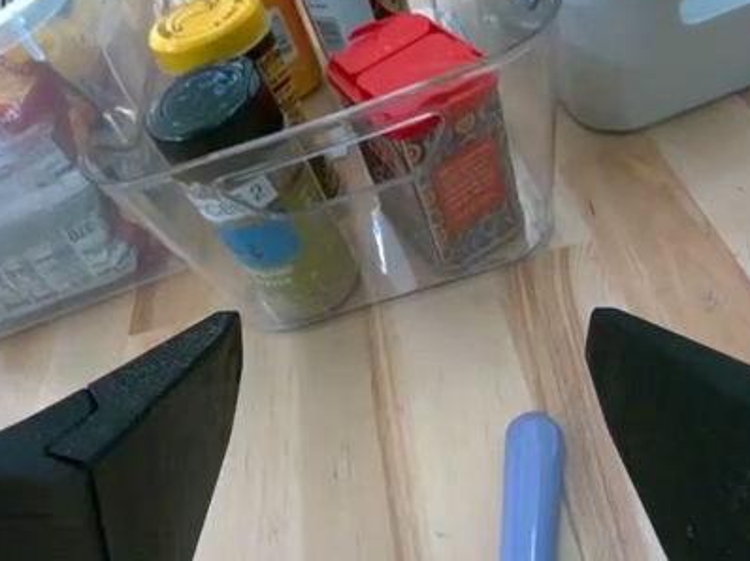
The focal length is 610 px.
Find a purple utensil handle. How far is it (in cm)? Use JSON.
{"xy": [534, 467], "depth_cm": 18.9}
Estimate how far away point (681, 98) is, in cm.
25.8
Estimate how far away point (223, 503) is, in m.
0.223
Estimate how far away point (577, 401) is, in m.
0.206
